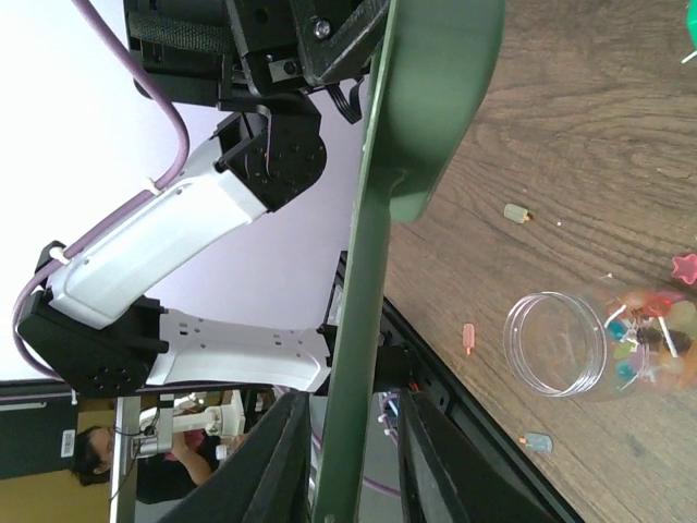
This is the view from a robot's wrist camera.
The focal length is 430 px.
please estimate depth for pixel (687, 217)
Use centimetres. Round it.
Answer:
30
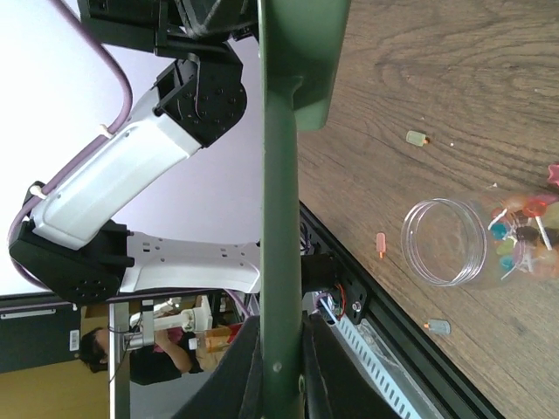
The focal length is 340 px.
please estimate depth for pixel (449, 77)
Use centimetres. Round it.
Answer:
38
